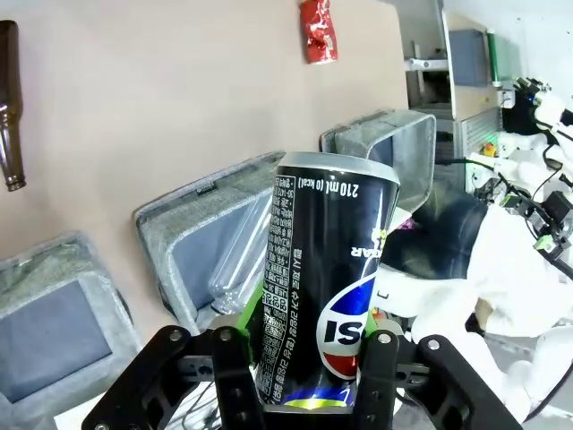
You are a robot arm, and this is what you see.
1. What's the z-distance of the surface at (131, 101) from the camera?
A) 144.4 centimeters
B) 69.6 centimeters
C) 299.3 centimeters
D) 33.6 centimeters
D) 33.6 centimeters
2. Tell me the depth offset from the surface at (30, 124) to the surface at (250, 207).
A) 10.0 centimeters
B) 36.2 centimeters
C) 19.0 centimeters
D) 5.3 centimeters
C) 19.0 centimeters
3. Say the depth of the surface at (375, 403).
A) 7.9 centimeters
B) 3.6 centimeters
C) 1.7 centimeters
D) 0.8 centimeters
A) 7.9 centimeters
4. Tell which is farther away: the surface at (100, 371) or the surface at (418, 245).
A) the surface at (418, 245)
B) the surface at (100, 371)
A) the surface at (418, 245)
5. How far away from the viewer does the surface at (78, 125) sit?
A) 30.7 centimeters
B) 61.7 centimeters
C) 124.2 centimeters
A) 30.7 centimeters
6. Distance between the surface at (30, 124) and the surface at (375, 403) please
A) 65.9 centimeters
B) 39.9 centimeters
B) 39.9 centimeters
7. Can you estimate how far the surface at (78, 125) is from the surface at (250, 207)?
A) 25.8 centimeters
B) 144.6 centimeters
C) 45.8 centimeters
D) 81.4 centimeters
A) 25.8 centimeters
